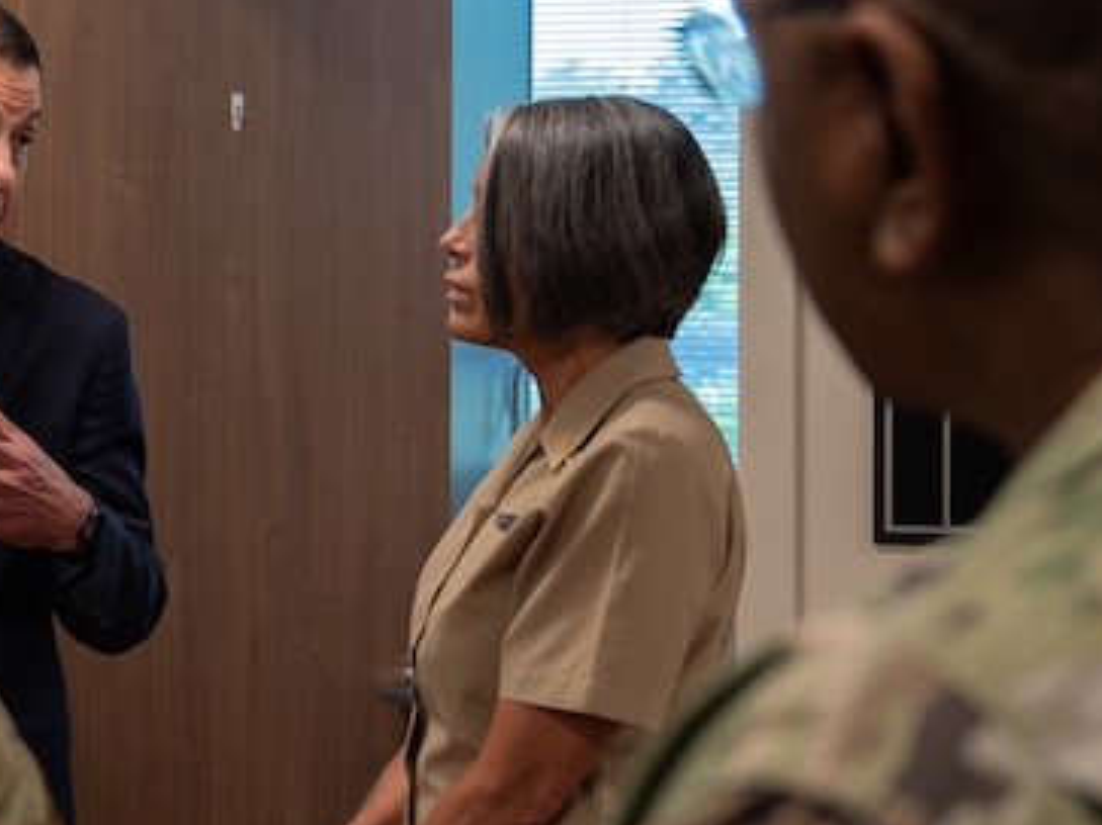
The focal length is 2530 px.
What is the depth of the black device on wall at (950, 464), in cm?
285.7
